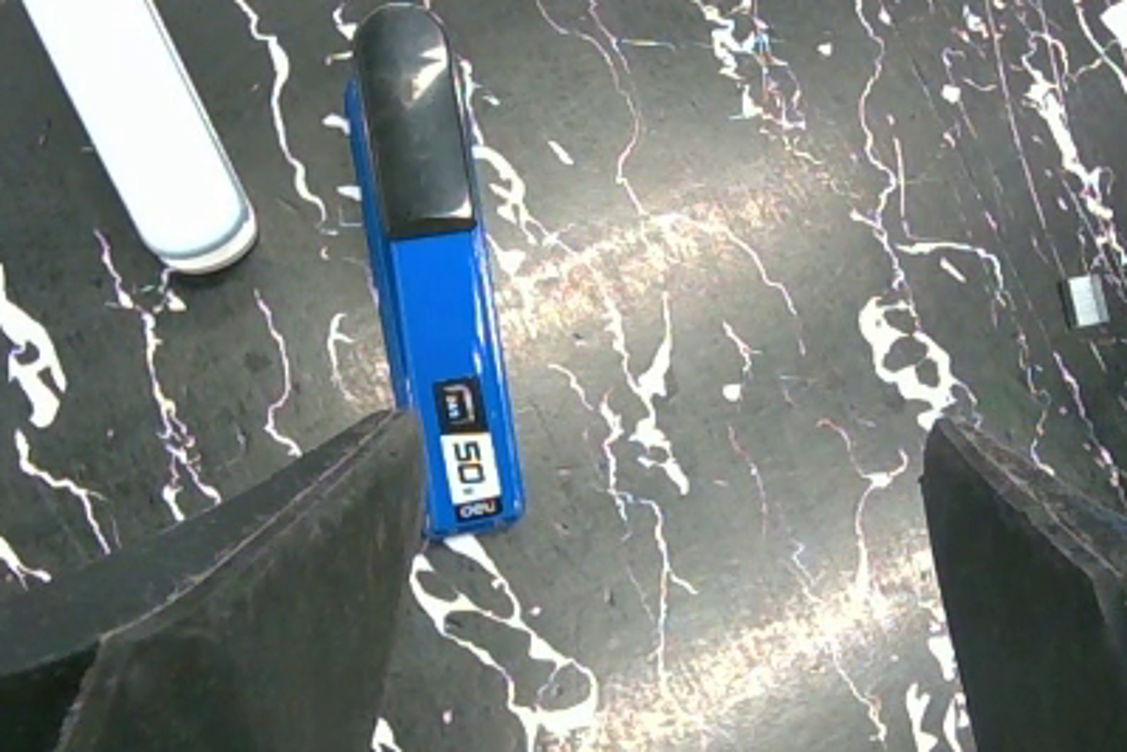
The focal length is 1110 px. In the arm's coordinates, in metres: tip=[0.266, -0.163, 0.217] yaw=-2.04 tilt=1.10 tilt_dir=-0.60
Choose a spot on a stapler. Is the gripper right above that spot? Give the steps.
Stapler: pixel (430, 286)
Spot straight below the gripper: (524, 496)
Error right in the picture ≈ -0.031 m
Error up in the picture ≈ 0.054 m
Picture right, in the arm's axes = (cos(yaw), sin(yaw)) = (cos(-2.04), sin(-2.04)) = (-0.452, -0.892)
Picture up, in the arm's axes = (-sin(yaw), cos(yaw)) = (0.892, -0.452)
Move = error right × picture right + error up × picture up = -0.031 × (-0.452, -0.892) + 0.054 × (0.892, -0.452) = (0.062, 0.003) m
Goal = tip + move = (0.266, -0.163) + (0.062, 0.003) = (0.328, -0.160) m
Distance to move = √(0.062² + 0.003²) = 0.062 m
Lined up (within 0.02 m)? 0.062 ≥ 0.02, so no
